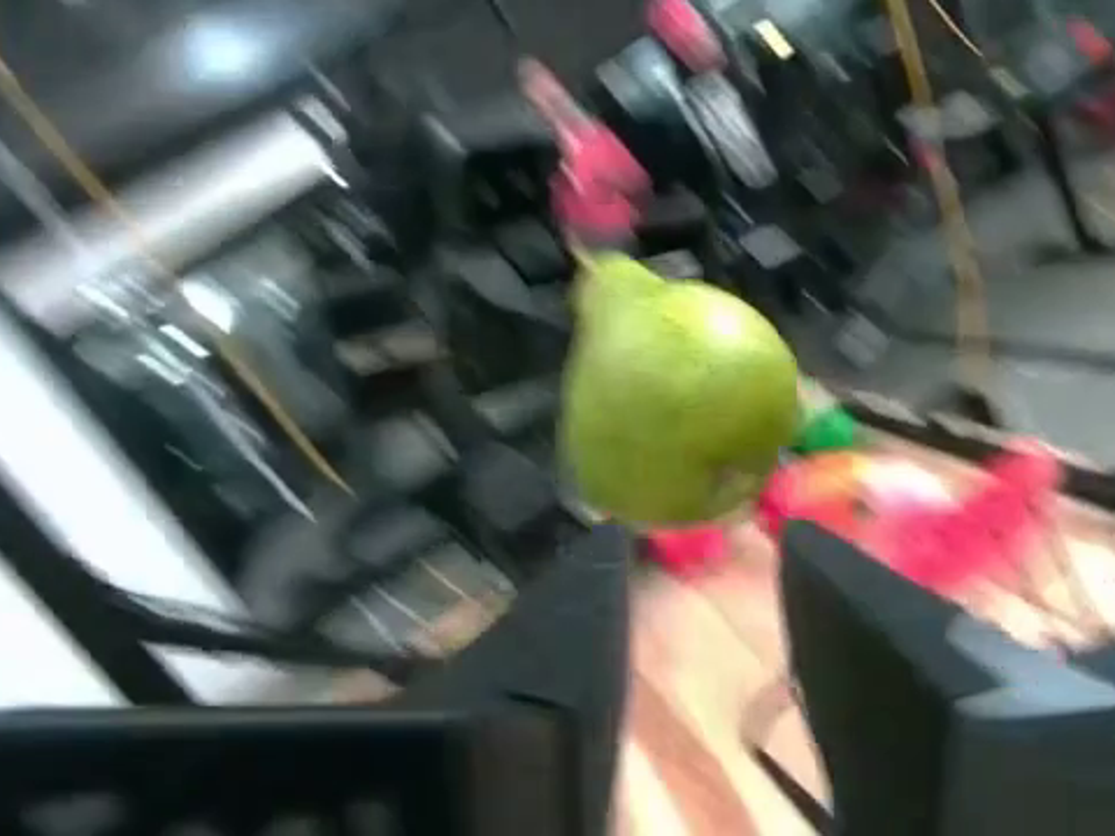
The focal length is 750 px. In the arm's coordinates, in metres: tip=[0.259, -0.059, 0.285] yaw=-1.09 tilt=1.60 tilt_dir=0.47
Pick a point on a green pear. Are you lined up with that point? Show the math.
Green pear: pixel (705, 391)
Going straight down, the gripper lands: below the image
Offset right in the image ≈ 0.001 m
Offset up in the image ≈ 0.110 m
Image right, in the arm's axes = (cos(yaw), sin(yaw)) = (cos(-1.09), sin(-1.09)) = (0.462, -0.887)
Image up, in the arm's axes = (-sin(yaw), cos(yaw)) = (0.887, 0.462)
Move = offset right × image right + offset up × image up = 0.001 × (0.462, -0.887) + 0.110 × (0.887, 0.462) = (0.098, 0.050) m
Target = tip + move = (0.259, -0.059) + (0.098, 0.050) = (0.357, -0.009) m
Length of the move = √(0.098² + 0.050²) = 0.110 m
Lined up (within 0.02 m)? 0.110 ≥ 0.02, so no
